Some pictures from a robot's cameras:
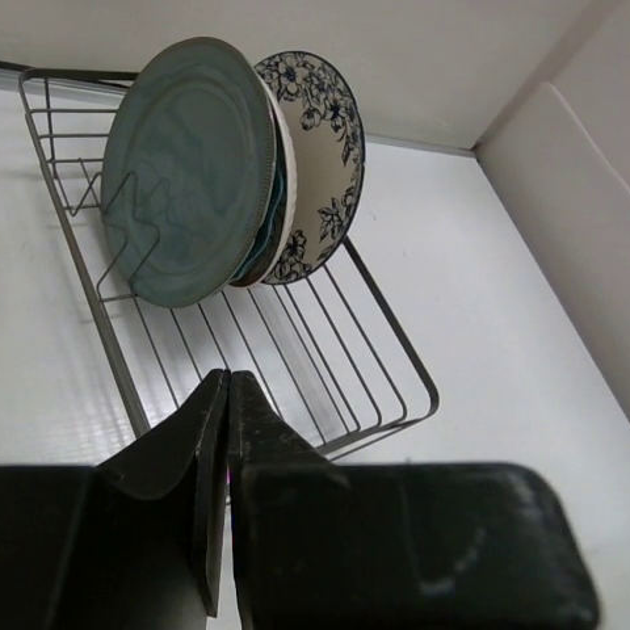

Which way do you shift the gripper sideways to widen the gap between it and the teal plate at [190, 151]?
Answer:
right
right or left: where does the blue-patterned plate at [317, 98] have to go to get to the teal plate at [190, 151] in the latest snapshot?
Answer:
left
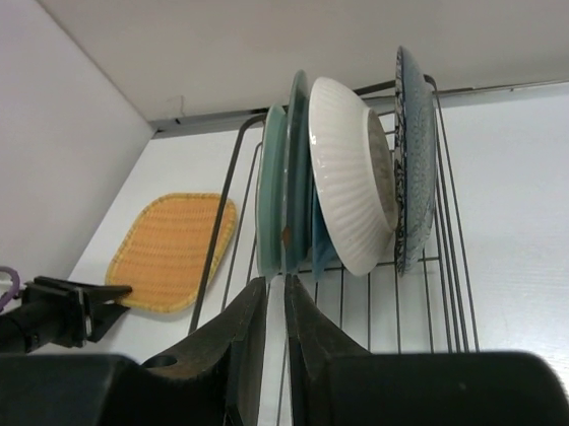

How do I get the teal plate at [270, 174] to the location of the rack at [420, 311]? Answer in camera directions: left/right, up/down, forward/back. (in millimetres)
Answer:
right: 153 mm, down: 134 mm, forward: 59 mm
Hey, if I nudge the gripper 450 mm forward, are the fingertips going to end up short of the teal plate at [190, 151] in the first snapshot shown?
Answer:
no
